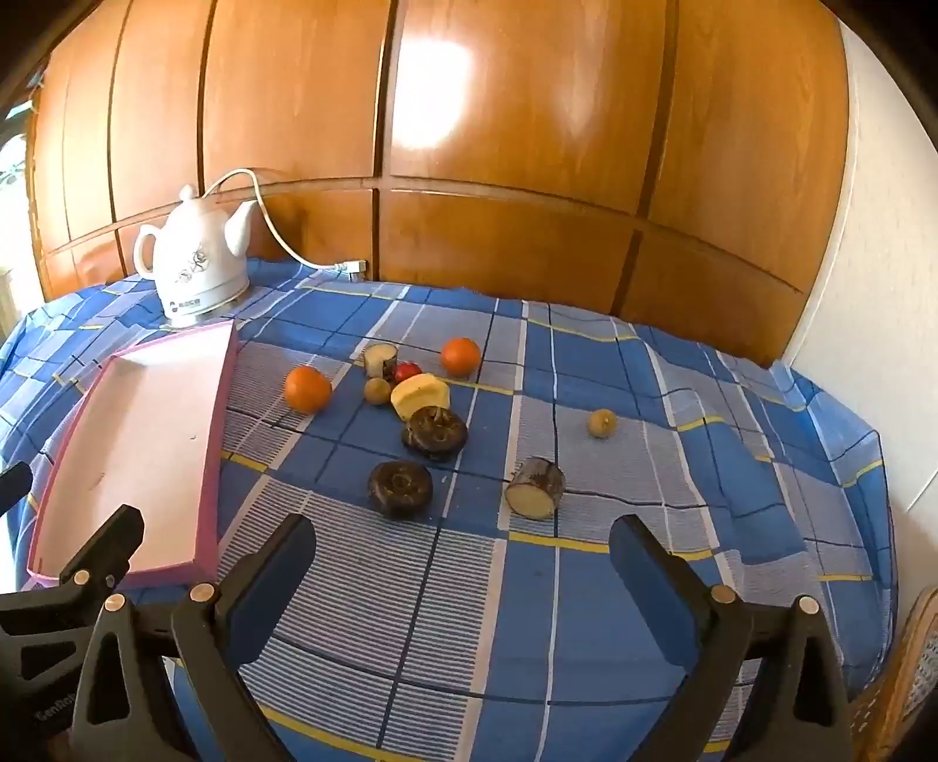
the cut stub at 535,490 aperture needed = 34 mm
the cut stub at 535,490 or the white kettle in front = The cut stub
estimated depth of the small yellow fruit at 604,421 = 296 mm
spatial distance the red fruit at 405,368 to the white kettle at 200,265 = 331 mm
